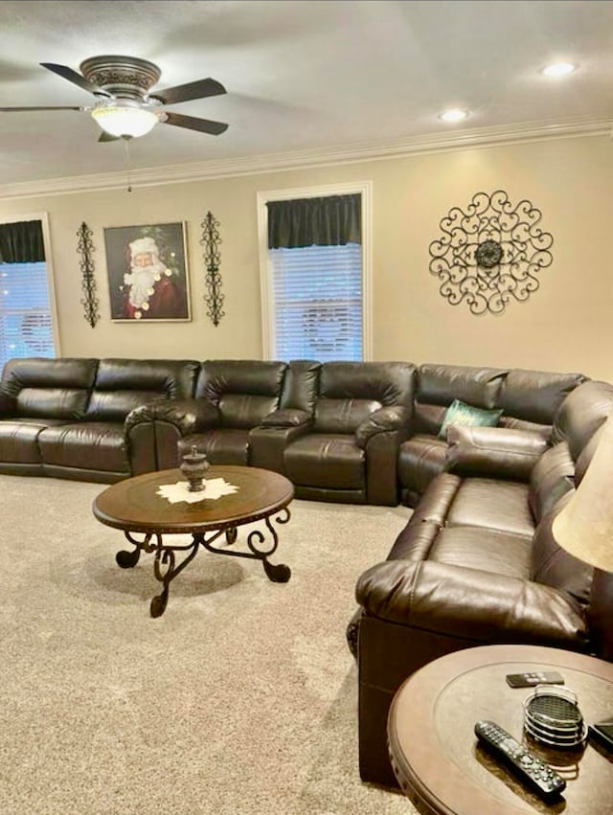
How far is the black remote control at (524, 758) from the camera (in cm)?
108.8
